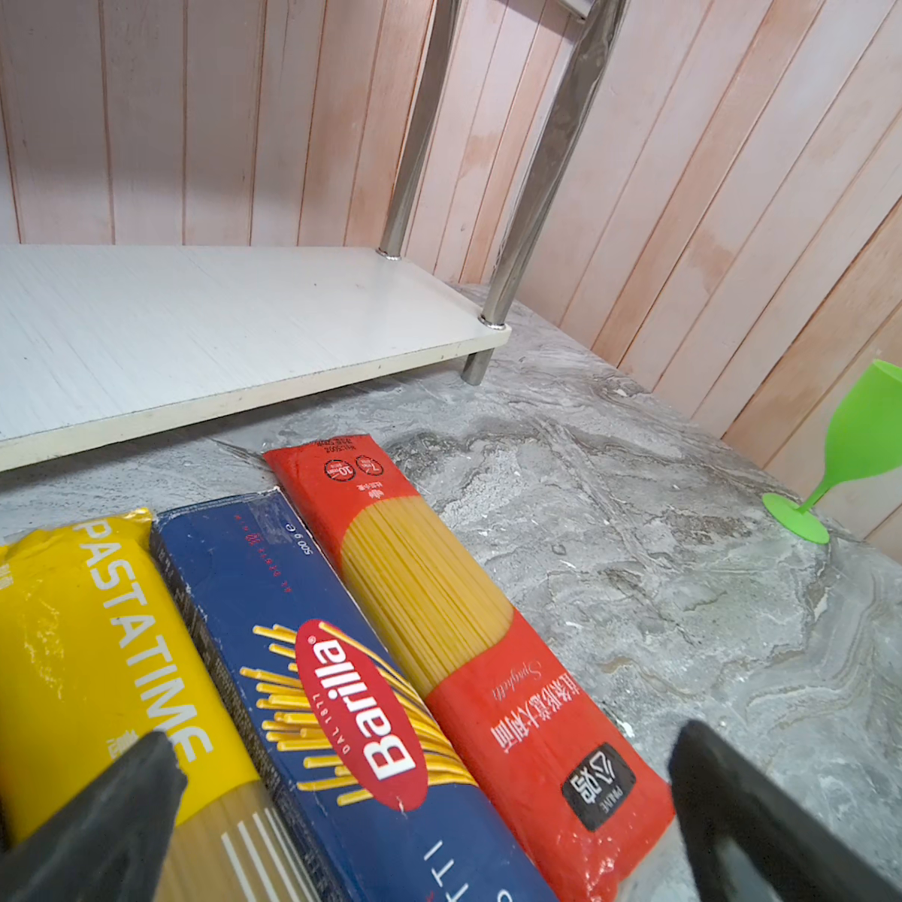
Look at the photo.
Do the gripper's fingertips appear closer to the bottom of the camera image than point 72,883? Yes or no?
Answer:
No
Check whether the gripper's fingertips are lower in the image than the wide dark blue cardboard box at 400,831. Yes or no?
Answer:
No
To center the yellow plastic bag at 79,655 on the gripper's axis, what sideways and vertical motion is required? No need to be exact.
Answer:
Left 13 centimetres, then down 6 centimetres
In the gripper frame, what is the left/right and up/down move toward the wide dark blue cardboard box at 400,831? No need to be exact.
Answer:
Left 1 centimetre, down 10 centimetres
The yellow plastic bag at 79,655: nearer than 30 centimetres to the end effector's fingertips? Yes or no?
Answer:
Yes
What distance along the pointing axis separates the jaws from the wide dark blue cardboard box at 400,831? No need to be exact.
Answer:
5 centimetres
